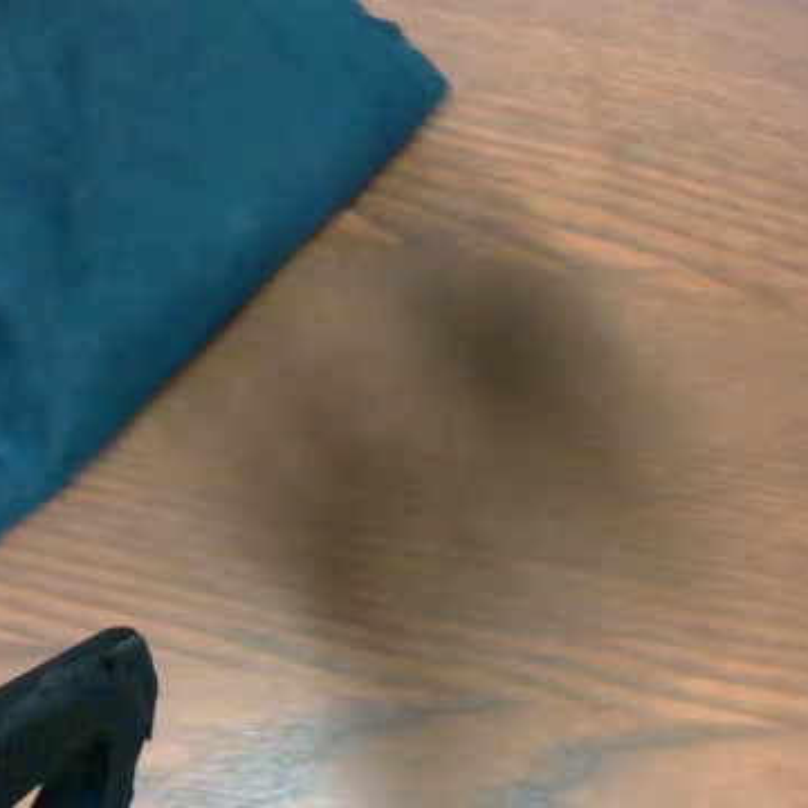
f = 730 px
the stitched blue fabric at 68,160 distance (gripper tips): 27 cm
